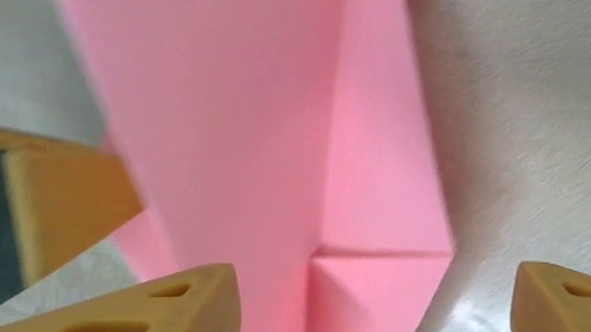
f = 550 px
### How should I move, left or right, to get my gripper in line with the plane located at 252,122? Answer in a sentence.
Relative to the end effector, the plane located at 252,122 falls on the left.

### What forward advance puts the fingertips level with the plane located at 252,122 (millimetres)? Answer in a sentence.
In the pointing direction, the distance still to close between the jaws and the plane located at 252,122 is 58 millimetres.

